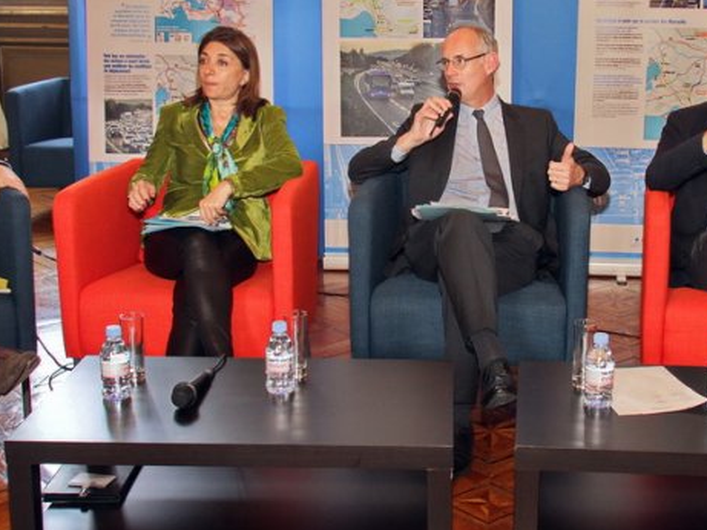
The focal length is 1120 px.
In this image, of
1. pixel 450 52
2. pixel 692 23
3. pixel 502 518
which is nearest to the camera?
pixel 502 518

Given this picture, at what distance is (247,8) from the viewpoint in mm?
4764

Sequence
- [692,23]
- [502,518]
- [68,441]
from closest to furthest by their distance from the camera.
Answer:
[68,441] < [502,518] < [692,23]

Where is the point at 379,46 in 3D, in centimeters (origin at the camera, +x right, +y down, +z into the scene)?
(11, -92, 469)

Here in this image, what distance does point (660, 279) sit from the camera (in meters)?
3.16

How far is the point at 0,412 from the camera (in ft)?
11.7

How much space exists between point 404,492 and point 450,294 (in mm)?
752

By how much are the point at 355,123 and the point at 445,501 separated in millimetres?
2770

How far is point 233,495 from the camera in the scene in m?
2.48

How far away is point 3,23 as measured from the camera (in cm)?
717

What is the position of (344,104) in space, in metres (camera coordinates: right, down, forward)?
(-0.04, -0.68, 4.74)

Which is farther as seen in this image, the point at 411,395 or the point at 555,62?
the point at 555,62

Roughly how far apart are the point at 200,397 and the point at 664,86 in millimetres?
2882

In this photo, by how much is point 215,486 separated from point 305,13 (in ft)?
8.86

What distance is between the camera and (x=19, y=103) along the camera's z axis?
5.98 metres

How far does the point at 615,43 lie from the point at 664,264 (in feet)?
5.55

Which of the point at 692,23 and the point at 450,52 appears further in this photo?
the point at 692,23

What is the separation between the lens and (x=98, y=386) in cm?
255

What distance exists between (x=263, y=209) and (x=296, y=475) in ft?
3.63

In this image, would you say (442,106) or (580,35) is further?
(580,35)

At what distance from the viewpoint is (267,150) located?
11.5 ft

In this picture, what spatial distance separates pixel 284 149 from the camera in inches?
140

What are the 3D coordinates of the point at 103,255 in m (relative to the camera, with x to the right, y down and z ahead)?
(-0.75, -0.03, 3.51)
